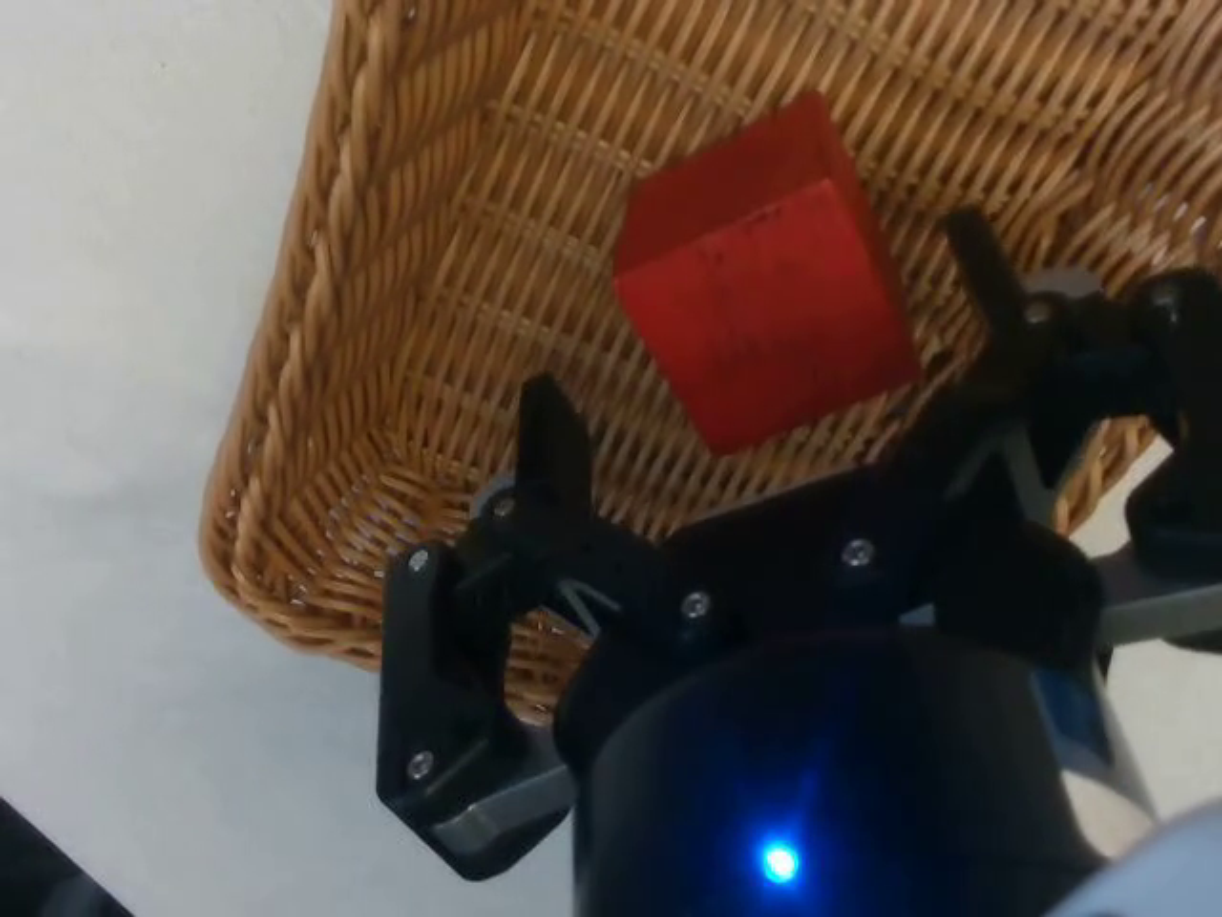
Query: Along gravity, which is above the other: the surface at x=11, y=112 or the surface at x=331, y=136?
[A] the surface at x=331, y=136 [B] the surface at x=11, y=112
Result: A
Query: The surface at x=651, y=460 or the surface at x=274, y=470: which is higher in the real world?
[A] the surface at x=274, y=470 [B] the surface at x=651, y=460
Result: A
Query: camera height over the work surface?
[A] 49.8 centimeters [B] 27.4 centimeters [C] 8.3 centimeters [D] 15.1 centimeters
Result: B
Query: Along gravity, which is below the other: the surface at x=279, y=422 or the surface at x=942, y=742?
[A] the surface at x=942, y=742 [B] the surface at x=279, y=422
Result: B
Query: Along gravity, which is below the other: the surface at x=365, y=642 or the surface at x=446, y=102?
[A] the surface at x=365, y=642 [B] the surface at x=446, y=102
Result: B
